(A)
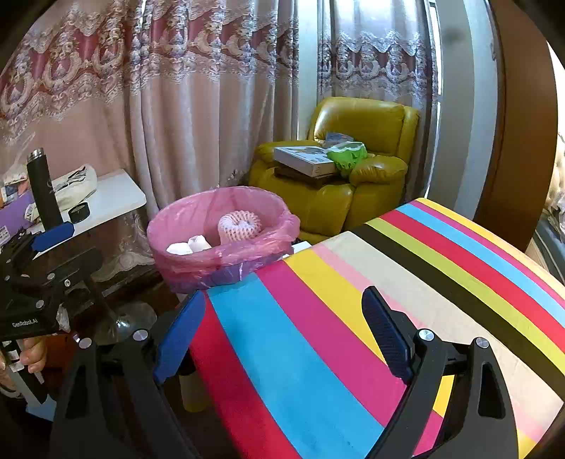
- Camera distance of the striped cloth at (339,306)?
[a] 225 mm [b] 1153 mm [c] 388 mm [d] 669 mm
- a
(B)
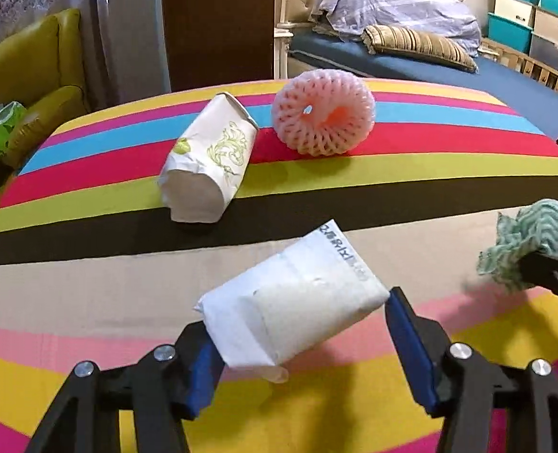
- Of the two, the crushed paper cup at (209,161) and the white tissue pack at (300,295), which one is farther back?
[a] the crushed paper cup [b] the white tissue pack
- a
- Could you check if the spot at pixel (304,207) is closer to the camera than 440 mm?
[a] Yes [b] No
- a
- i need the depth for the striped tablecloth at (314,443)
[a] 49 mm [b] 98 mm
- b
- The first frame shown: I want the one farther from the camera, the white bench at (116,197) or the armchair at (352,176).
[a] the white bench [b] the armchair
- b
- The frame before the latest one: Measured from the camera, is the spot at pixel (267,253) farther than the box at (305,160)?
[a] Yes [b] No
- b
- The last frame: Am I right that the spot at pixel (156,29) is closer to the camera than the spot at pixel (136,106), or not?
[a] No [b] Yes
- a
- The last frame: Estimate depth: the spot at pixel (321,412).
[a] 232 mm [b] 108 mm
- b
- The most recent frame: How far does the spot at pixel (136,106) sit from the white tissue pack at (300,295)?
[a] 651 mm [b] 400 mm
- b
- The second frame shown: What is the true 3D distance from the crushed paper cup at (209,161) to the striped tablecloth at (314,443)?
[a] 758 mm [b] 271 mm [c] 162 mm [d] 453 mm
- c
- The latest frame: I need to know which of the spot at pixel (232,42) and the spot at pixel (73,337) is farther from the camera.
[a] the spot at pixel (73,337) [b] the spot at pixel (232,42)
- b
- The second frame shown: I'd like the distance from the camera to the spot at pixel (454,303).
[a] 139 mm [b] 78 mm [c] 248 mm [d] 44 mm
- a
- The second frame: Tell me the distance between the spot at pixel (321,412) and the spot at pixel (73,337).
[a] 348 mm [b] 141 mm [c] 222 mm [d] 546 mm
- b
